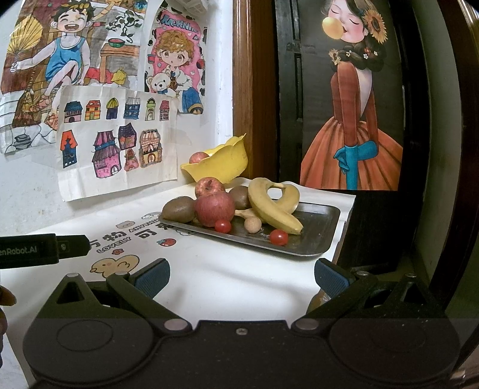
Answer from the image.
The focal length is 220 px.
1. will need to grip the red apple at column 215, row 207, how wide is it
Tell me briefly.
Around 44mm, I'd say.
2. What's your best estimate of how long the red apple at column 215, row 207 is? Answer in a sentence.
It's about 66mm long.
3. need distance the banana at column 268, row 209 to the yellow bowl at column 227, row 161
Tell me briefly.
Around 280mm.
4. In the actual world, the brownish fruit at column 240, row 197 is how far from the red apple at column 215, row 207? Answer in a sentence.
They're about 80mm apart.
